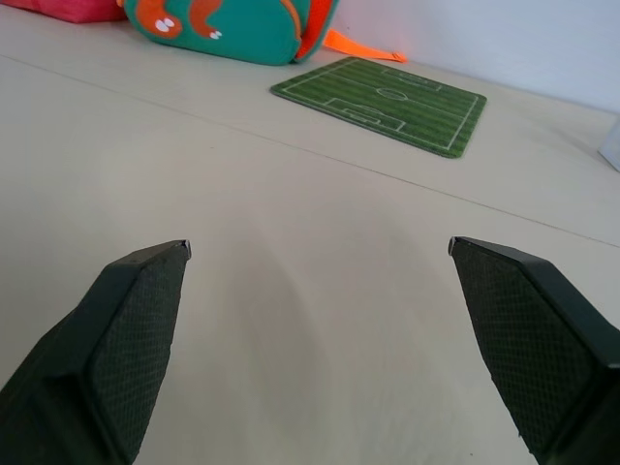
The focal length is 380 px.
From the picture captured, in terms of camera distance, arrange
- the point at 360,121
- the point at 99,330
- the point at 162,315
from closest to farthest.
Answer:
the point at 99,330 < the point at 162,315 < the point at 360,121

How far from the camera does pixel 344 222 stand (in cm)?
21.8

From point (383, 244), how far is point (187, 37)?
1.059ft

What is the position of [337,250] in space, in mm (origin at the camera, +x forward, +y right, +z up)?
(196, 18, -10)

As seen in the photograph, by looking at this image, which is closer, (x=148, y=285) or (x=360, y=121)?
(x=148, y=285)

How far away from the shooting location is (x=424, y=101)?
429 millimetres

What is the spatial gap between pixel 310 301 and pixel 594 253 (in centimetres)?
19.0

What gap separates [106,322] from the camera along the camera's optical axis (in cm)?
6.1

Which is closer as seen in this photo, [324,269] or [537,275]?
[537,275]

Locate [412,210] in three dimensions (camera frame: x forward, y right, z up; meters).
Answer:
(0.241, 0.069, 0.013)

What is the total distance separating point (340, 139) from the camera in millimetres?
313

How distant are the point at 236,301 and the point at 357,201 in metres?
0.112

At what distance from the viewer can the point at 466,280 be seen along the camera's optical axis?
97 mm

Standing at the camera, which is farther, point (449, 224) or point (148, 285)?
point (449, 224)

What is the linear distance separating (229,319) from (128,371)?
86mm

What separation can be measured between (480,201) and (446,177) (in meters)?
0.034

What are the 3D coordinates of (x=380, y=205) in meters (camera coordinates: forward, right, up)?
(0.240, 0.048, 0.016)

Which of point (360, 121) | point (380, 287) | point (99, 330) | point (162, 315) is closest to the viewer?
point (99, 330)

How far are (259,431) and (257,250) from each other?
8.7 cm

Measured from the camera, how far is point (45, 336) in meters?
0.061

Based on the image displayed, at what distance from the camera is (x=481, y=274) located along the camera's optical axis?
88 millimetres

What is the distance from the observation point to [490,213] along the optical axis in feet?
0.829

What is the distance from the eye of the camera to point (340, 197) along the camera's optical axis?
9.49 inches
